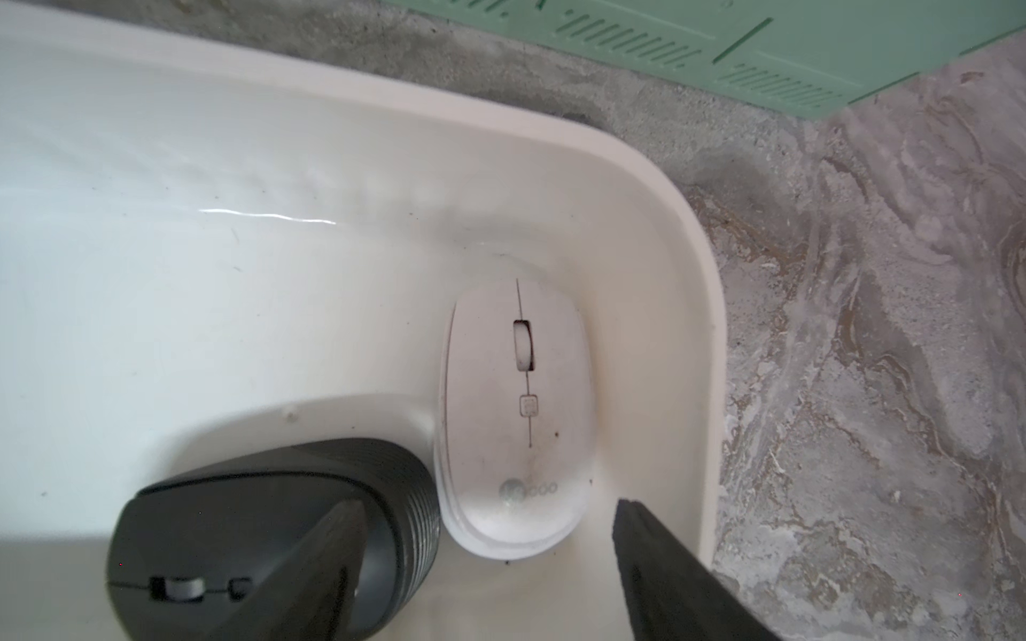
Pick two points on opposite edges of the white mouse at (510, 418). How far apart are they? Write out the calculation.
Real span ≈ 5.6 cm
Endpoints: (441, 412), (594, 426)
Span in the image = √((594 − 441)² + (426 − 412)²) = 154 px
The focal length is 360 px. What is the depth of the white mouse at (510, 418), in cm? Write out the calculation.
Depth = focal length × real span / span in the image = 360 × 5.6 / 154 = 13.1 cm
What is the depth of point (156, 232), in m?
0.12
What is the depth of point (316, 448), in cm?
12.5
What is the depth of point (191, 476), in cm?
10.7
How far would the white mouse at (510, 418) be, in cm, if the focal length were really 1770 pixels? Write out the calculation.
Depth = focal length × real span / span in the image = 1770 × 5.6 / 154 = 64.4 cm
